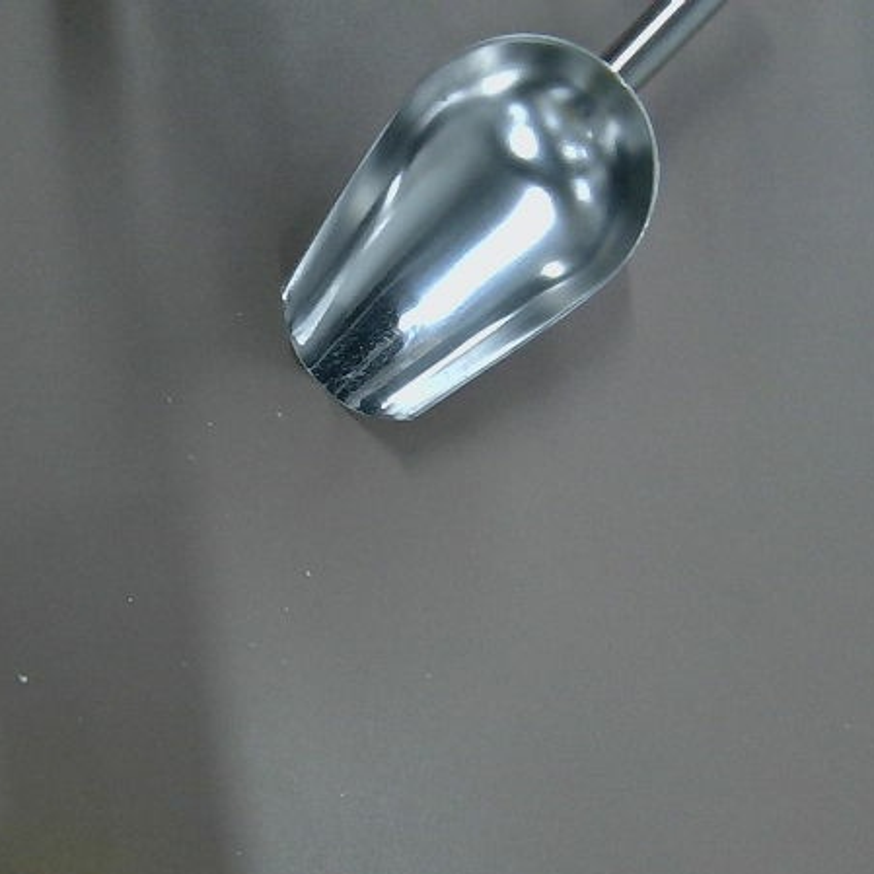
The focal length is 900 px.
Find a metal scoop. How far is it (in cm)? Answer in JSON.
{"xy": [501, 199], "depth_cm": 32.8}
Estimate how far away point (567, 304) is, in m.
0.33
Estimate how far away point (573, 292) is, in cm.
32.8
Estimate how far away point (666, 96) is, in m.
0.36
